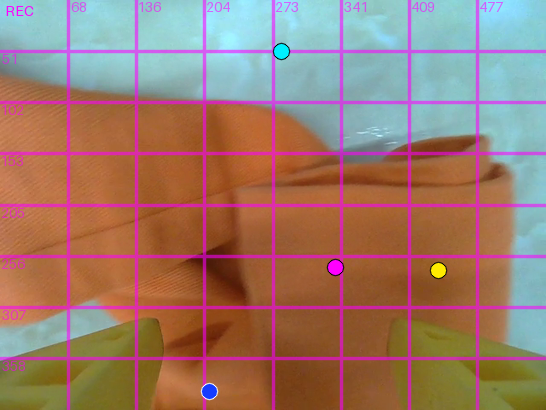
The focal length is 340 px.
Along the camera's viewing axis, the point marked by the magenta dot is 0.116 m out.
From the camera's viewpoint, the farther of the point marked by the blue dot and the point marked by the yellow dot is the point marked by the blue dot.
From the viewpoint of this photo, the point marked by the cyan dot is 0.143 m away.
